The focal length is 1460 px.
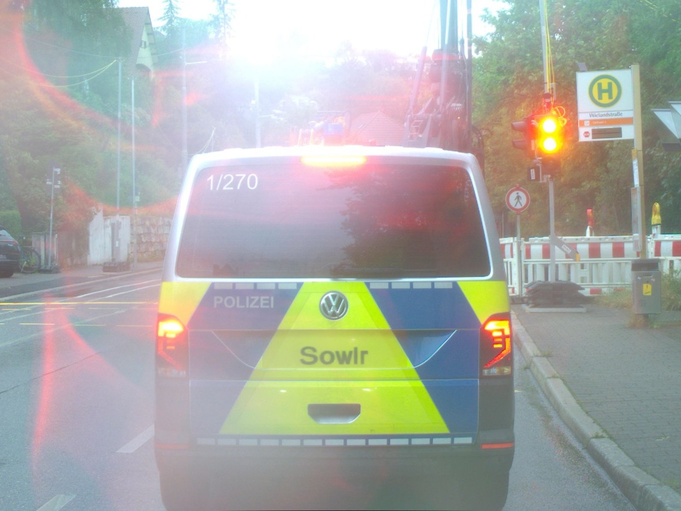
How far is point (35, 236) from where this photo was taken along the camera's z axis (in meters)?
41.1

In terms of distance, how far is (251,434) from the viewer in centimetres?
698

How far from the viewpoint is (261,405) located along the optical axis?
703 cm

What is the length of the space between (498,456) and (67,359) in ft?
33.0

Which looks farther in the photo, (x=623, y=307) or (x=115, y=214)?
(x=115, y=214)

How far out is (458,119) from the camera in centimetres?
5671

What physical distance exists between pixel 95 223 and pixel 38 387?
3086 cm

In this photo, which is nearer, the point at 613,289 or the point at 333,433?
the point at 333,433

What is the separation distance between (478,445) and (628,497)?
5.83 feet

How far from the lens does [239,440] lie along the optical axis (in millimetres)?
7023

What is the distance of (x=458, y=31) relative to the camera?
58.1 metres

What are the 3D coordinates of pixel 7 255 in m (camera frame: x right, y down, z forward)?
(-8.33, -0.01, 36.43)

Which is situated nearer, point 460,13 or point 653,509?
point 653,509

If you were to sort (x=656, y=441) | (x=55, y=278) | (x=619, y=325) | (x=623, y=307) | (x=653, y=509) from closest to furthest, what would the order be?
(x=653, y=509)
(x=656, y=441)
(x=619, y=325)
(x=623, y=307)
(x=55, y=278)

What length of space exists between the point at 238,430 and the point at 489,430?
121 centimetres

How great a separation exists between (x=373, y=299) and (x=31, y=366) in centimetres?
911

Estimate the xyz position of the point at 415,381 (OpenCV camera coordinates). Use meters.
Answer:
(0.36, 0.60, 6.98)

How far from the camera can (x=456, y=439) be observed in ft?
23.0

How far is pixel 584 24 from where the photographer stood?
3423 centimetres

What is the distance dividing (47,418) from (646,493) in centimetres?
539

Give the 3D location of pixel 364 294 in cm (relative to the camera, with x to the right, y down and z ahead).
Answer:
(12, 19, 697)

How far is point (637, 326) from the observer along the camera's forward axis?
63.2ft

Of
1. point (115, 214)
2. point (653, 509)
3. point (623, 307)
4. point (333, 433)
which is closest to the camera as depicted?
point (333, 433)
